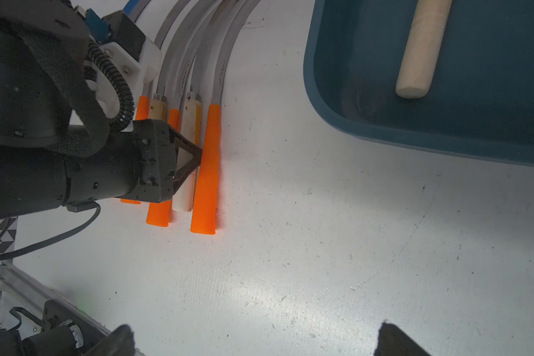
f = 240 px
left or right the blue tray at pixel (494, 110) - Right
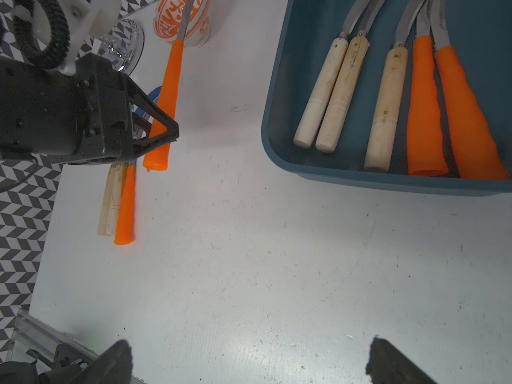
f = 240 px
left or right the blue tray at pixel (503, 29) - Right
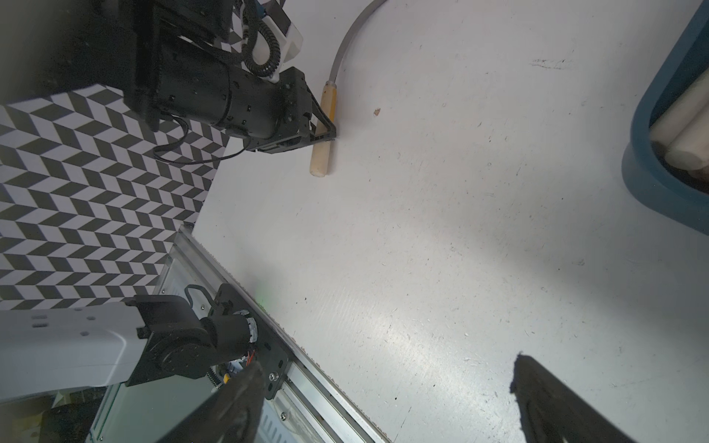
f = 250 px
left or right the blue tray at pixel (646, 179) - Right
